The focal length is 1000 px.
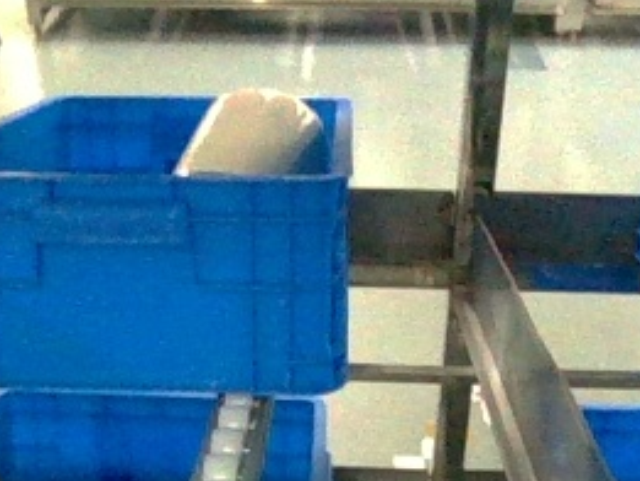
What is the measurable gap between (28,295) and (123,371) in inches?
3.34

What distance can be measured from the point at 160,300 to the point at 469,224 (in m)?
0.463

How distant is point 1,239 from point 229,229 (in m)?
0.155

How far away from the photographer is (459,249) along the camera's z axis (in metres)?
1.063

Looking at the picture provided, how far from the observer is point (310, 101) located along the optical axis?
103.9 cm

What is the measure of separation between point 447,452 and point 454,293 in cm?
25.6

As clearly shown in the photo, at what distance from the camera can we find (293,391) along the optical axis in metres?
0.704

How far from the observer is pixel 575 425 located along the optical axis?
23.38 inches

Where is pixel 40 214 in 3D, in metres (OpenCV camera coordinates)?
(-0.187, -0.017, 0.664)

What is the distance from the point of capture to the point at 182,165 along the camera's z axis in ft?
3.061

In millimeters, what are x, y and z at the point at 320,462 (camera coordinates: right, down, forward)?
(0, 261, 1152)

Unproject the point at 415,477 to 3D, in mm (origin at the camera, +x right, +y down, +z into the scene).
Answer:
(124, 309, 1274)

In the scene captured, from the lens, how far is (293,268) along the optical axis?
68.0 cm

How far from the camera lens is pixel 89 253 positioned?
26.51 inches

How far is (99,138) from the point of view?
41.62 inches

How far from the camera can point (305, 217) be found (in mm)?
667

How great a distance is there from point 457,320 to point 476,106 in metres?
0.220

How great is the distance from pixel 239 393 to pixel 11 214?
0.658 ft
